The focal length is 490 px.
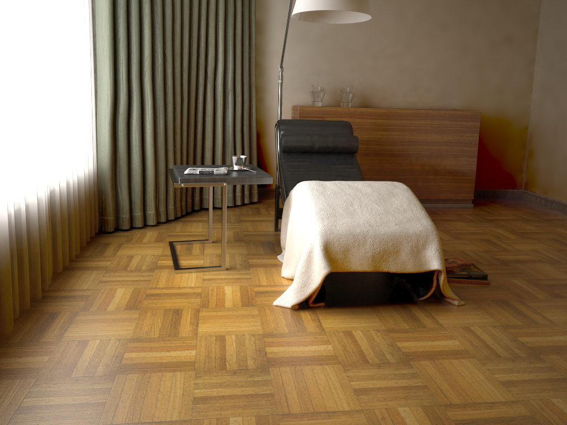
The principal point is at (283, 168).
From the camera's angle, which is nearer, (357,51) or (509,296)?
(509,296)

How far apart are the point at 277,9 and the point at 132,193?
7.17 ft

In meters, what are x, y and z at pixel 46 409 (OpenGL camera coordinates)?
(-0.71, -0.72, -1.47)

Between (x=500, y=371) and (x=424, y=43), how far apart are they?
3.59 m

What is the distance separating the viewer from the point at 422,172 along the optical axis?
4.44m

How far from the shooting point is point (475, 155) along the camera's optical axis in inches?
176

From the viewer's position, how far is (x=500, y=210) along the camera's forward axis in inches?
177

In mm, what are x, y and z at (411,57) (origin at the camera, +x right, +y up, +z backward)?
(1232, 1074, -4721)

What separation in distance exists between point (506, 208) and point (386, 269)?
2.86 m

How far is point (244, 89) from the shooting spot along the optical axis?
13.9 ft

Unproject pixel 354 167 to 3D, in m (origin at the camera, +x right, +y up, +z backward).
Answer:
(0.51, 0.01, -3.49)

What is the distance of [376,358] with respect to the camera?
1.82 metres

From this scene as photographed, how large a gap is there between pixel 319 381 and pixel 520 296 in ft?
4.39

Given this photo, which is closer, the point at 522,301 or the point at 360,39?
the point at 522,301

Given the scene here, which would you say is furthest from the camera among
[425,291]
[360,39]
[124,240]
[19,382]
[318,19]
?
[360,39]

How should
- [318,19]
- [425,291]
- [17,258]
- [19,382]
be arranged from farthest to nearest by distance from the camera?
[318,19] > [425,291] > [17,258] > [19,382]

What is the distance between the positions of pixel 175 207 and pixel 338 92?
5.80ft

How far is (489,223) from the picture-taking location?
398 centimetres

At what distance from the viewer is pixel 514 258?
3.07 meters

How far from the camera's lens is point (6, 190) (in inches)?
71.4

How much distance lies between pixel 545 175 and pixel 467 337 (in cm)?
332

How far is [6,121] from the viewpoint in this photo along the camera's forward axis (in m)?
1.86
